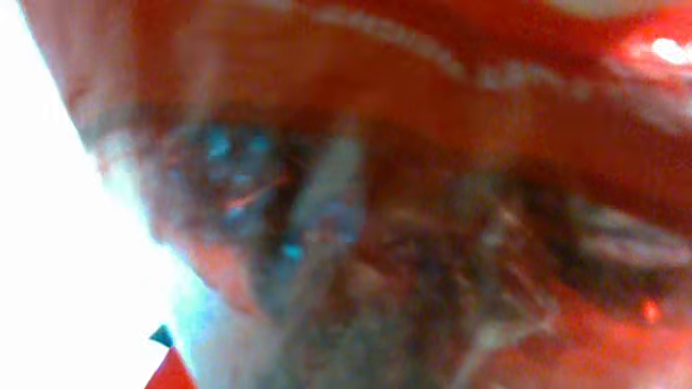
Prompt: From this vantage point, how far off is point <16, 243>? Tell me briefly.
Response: 25.5 centimetres.

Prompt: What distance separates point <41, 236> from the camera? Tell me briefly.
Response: Around 26.7 centimetres.

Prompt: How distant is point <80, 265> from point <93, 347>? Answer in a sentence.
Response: My estimate is 13.6 centimetres.

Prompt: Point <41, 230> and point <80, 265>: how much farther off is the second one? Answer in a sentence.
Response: It's 4.3 centimetres farther away.

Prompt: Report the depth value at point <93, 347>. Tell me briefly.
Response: Maybe 38.3 centimetres.

